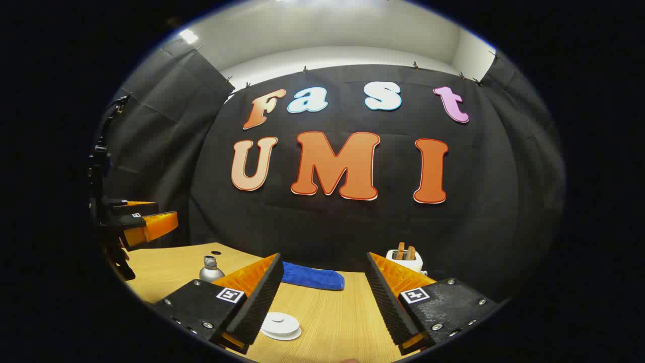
**Estimate the depth separation of pixel (428, 127) relative to the bottle at (210, 269). [centimeters] Reply in plain English. Not visible? Then just say "not visible".**
By about 36.6 cm.

**From the camera, how far is pixel (396, 221) in centimeters? Reply in plain English.**
That's 57.1 cm.

**Depth reading at pixel (245, 113) in centimeters? Reply in plain English.**
Roughly 93.6 cm.

